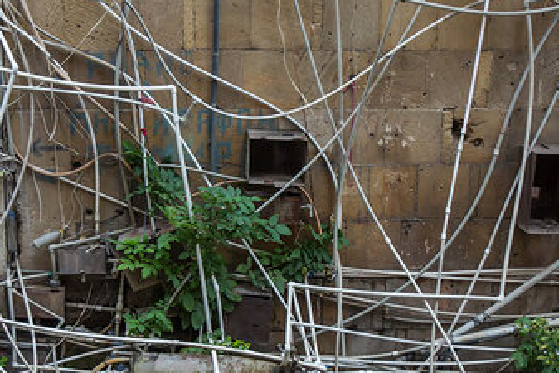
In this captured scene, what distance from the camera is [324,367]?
18.2ft

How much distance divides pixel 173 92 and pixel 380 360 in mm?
2907

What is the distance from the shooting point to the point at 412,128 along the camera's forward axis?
654cm

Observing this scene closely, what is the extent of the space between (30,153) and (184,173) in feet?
4.54

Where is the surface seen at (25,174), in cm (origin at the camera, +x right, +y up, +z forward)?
(-206, 9, 629)

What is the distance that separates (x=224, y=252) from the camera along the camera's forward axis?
258 inches

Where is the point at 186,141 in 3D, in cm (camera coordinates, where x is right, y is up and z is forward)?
(-78, 37, 644)

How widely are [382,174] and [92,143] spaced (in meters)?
2.45

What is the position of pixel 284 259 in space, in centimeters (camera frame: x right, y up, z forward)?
(4, -61, 641)

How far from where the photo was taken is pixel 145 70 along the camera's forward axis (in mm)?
6316

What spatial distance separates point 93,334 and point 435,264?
9.73ft

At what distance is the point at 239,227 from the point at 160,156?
3.35 feet

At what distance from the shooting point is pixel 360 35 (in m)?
6.38

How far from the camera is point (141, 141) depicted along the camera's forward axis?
6.24 meters

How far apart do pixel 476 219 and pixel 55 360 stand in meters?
3.73

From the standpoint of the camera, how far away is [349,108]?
21.2 feet

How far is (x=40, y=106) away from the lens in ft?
20.5

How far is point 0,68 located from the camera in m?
5.41
